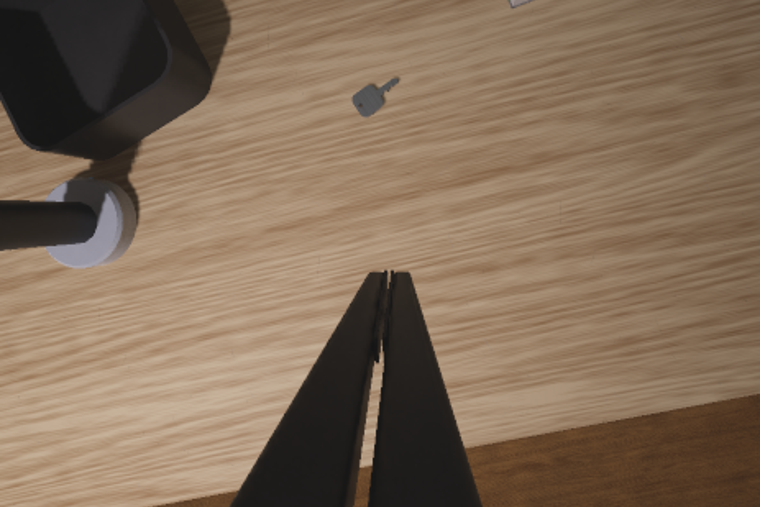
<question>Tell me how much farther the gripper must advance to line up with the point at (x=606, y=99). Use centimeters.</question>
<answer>26.1 centimeters</answer>
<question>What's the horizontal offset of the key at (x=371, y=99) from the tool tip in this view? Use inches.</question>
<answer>left by 1.3 inches</answer>
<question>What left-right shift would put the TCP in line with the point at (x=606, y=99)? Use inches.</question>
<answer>right by 7.3 inches</answer>
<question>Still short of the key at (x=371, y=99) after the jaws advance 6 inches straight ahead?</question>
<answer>yes</answer>
